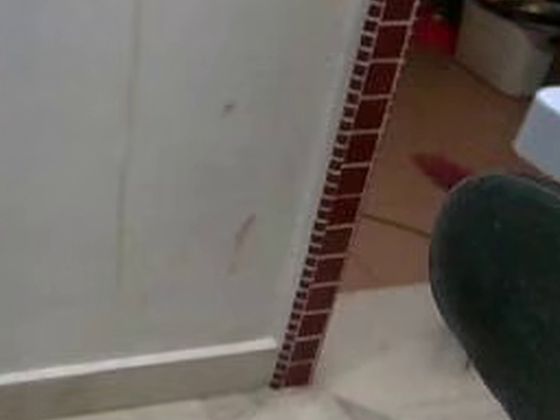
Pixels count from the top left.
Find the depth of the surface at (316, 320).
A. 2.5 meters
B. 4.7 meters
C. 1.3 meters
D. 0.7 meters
C.
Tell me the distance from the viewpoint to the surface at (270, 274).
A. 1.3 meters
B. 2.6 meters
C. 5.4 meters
A.
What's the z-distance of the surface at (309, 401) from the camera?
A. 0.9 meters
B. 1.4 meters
B.
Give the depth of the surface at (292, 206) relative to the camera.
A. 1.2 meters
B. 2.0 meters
A.
